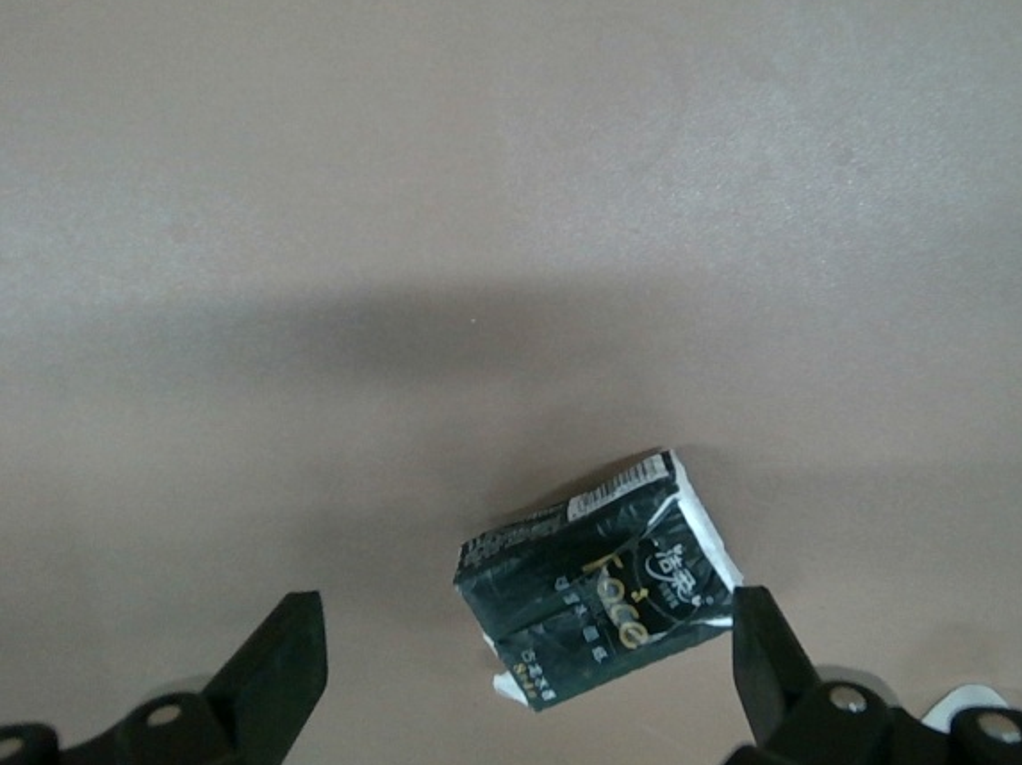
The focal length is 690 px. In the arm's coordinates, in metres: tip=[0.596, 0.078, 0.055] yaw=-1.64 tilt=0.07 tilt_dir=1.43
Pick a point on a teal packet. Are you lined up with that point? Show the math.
Teal packet: at (616, 578)
Where the gripper would land: (544, 544)
Gap right in the picture ≈ 0.021 m
Gap up in the picture ≈ -0.010 m
Picture right, in the arm's axes = (cos(yaw), sin(yaw)) = (cos(-1.64), sin(-1.64)) = (-0.069, -0.998)
Picture up, in the arm's axes = (-sin(yaw), cos(yaw)) = (0.998, -0.069)
Move = gap right × picture right + gap up × picture up = 0.021 × (-0.069, -0.998) + (-0.010) × (0.998, -0.069) = (-0.011, -0.020) m
Target = tip + move = (0.596, 0.078) + (-0.011, -0.020) = (0.585, 0.058) m
Length of the move = √((-0.011)² + (-0.020)²) = 0.023 m
Lined up (within 0.02 m)? 0.023 ≥ 0.02, so no
